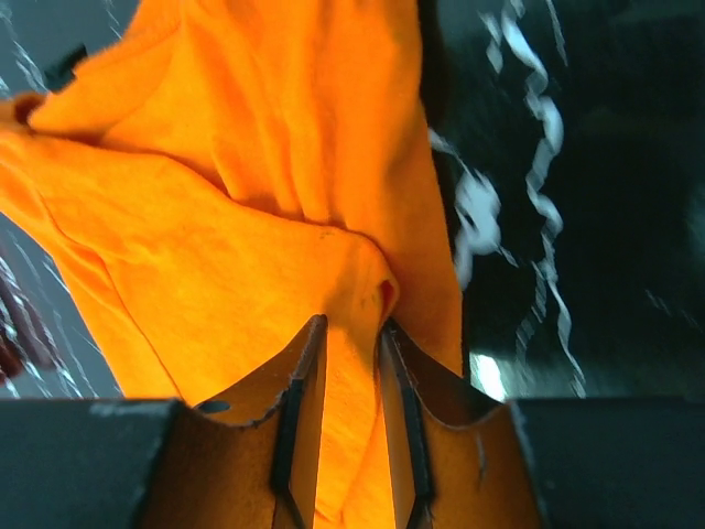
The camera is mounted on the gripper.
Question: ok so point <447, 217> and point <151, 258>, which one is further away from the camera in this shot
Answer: point <151, 258>

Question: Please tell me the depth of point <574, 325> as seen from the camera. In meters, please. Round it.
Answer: 0.12 m

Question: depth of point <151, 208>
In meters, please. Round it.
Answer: 0.18 m

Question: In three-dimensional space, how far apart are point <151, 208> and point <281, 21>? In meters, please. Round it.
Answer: 0.09 m

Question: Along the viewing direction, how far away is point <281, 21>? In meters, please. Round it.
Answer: 0.12 m

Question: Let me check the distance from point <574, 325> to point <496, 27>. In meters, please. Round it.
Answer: 0.08 m

